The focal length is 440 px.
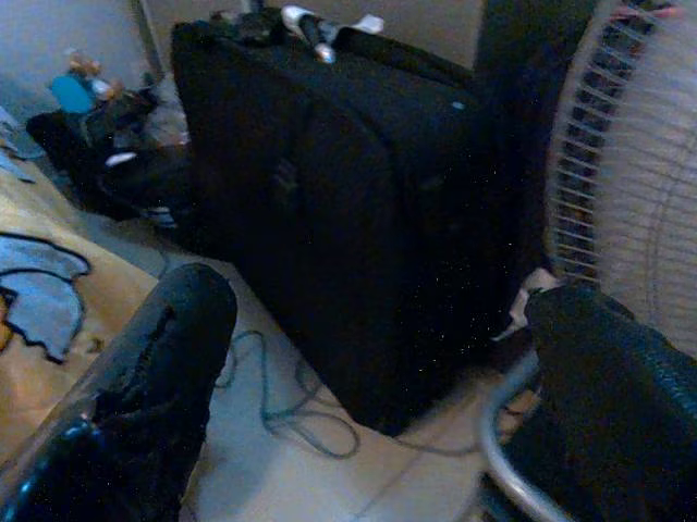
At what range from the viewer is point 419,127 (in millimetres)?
481

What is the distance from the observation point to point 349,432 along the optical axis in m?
0.80

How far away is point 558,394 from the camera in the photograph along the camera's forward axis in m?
0.09

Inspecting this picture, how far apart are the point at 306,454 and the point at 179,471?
775mm

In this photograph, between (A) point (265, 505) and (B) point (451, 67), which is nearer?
(B) point (451, 67)

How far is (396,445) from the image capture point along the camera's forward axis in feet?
2.58

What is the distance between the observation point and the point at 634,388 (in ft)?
0.22

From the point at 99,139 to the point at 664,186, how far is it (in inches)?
49.40

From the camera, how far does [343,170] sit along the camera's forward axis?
509mm

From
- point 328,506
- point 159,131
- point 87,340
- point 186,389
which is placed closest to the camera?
point 186,389

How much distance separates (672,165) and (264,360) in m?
0.78

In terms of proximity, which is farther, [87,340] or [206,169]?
[206,169]

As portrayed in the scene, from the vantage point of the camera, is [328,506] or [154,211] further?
[154,211]

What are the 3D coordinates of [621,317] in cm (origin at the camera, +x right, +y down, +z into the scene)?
(5.0, 1.1, 8.0)

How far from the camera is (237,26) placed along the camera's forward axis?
75.3 centimetres

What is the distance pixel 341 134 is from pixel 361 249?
14.0 cm

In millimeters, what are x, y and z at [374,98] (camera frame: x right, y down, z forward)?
(30, -182, 500)

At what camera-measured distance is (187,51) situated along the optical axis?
0.81 m

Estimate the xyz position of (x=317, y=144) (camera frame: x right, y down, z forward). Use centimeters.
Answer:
(-3.6, -13.9, 53.4)

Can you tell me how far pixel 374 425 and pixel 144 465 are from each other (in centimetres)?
77.1

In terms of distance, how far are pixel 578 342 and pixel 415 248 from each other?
0.45 metres

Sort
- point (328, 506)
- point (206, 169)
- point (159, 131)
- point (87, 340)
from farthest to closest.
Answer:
point (159, 131)
point (206, 169)
point (328, 506)
point (87, 340)

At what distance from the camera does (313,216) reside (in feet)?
1.97
